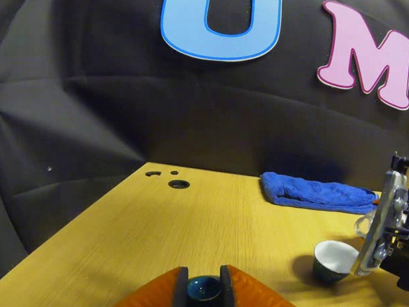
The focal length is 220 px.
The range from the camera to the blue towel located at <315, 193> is 547 millimetres.
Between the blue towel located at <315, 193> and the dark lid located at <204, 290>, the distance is 544 millimetres.
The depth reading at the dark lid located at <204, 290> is 106 millimetres.
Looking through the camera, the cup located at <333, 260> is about 236 millimetres away.
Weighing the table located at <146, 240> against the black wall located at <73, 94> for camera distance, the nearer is the table.
